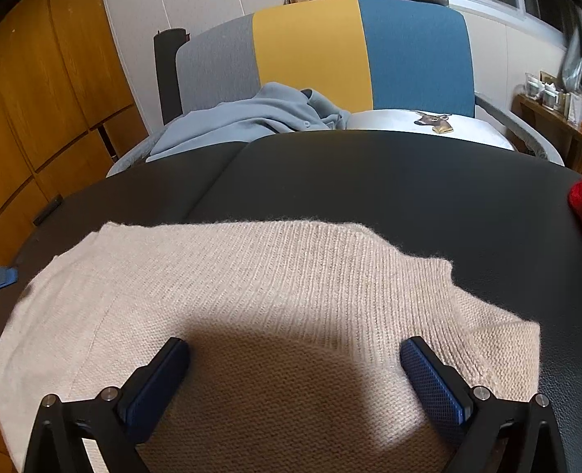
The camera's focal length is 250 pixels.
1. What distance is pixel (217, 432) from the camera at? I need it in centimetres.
Around 7.5 centimetres.
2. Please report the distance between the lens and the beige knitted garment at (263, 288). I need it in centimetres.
Somewhere near 13.3 centimetres.
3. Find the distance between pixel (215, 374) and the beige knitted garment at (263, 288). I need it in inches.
It's about 2.1 inches.
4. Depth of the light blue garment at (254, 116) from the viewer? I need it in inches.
Roughly 26.2 inches.
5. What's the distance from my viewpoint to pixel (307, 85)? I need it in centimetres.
It's roughly 76.5 centimetres from the lens.
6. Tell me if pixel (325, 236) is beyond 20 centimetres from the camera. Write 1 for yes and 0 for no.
0
